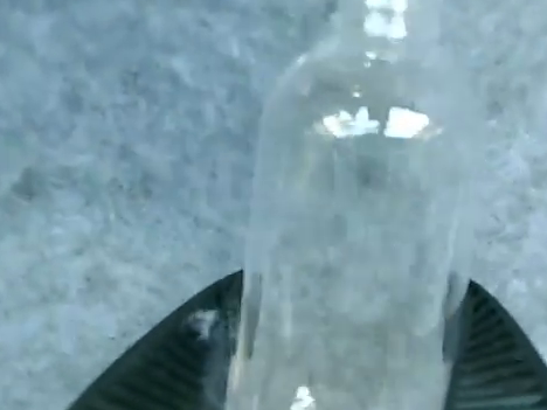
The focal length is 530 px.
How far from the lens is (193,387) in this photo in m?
0.094

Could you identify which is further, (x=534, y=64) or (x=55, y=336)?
(x=55, y=336)

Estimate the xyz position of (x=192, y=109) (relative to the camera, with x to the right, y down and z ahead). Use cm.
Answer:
(-1.8, -2.1, 11.6)

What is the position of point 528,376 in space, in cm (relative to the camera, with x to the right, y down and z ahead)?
(4.4, 2.9, 8.8)

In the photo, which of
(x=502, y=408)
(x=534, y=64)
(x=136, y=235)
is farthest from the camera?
(x=136, y=235)

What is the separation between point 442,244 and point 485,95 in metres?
0.034

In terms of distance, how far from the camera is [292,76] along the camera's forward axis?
0.363ft

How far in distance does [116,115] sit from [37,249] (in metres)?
0.042

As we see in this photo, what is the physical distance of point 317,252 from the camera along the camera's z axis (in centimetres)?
12.0

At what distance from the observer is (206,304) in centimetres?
11.1

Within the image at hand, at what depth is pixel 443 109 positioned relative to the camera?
107 mm

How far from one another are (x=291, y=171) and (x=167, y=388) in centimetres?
5.0

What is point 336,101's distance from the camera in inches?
4.22

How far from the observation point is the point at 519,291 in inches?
5.08

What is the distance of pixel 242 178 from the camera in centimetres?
12.2

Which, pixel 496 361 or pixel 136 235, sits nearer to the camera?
pixel 496 361

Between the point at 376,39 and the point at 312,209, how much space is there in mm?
39

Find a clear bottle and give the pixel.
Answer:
(361, 203)
